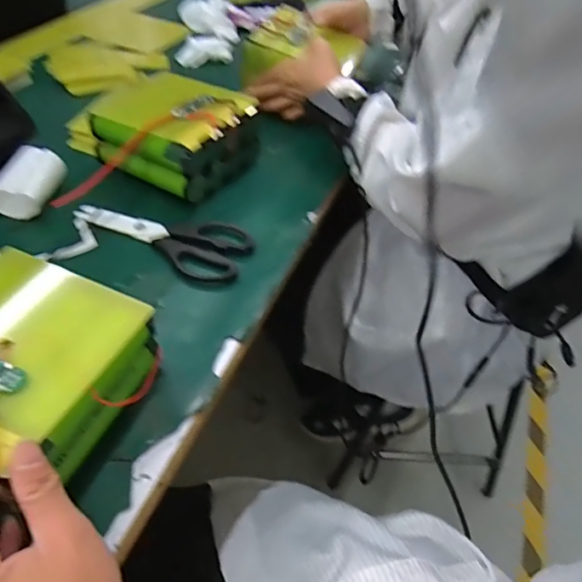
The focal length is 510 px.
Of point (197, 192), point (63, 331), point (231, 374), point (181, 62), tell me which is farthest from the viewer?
point (181, 62)

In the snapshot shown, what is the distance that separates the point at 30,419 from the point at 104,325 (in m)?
0.080

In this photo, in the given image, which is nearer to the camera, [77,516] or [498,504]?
[77,516]

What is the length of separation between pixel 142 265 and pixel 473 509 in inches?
38.50

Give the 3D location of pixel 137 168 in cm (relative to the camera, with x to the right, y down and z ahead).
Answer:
(-17.2, -13.8, 56.6)

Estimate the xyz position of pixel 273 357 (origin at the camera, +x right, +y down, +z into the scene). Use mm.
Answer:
(-35, 132, 1001)

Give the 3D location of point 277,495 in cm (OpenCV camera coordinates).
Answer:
(-1.4, 22.5, 55.5)

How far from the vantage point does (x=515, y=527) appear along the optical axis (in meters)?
1.097

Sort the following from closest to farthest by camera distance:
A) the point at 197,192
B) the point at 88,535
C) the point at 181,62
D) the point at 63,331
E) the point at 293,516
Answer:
the point at 88,535 → the point at 63,331 → the point at 293,516 → the point at 197,192 → the point at 181,62

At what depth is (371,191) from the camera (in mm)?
545

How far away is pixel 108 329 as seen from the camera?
363mm

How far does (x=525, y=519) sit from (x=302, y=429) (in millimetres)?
526

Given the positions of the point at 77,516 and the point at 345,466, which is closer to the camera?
the point at 77,516

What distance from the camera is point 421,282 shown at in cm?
72.3

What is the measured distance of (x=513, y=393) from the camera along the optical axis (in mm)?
950

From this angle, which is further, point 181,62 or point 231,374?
point 181,62

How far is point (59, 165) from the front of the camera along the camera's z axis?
21.64 inches

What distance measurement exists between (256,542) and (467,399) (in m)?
0.735

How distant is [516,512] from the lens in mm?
1100

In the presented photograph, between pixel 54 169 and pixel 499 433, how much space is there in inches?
37.48

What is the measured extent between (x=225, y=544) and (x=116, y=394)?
22.1 centimetres

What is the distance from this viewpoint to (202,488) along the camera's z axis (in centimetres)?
57.0

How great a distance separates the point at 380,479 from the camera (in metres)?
1.159
